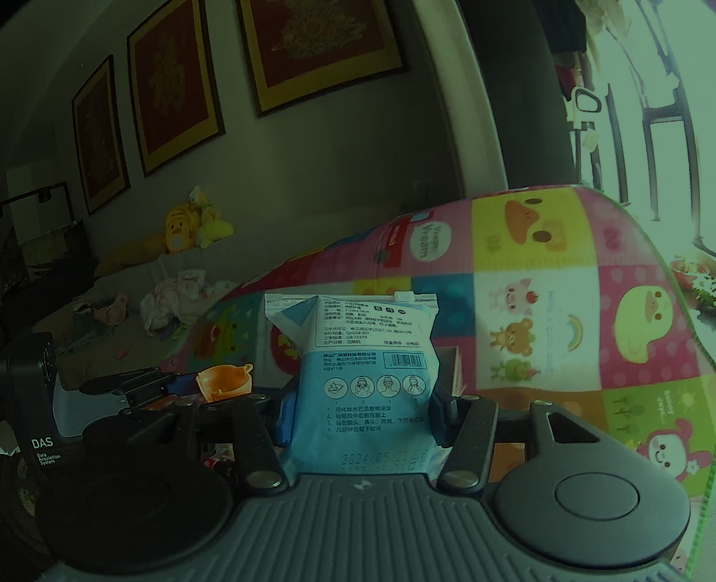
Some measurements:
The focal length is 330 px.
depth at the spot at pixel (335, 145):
129.7 cm
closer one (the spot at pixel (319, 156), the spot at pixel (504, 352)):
the spot at pixel (504, 352)
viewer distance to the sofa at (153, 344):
117.1 cm
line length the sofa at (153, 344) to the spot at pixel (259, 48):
141.4 cm
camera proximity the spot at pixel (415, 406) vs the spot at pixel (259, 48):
the spot at pixel (415, 406)
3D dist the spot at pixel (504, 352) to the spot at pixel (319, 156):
117.8 cm
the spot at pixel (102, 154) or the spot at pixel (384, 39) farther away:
the spot at pixel (102, 154)
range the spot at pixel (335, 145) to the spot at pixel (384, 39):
51.7 cm
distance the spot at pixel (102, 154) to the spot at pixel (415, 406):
268.3 cm
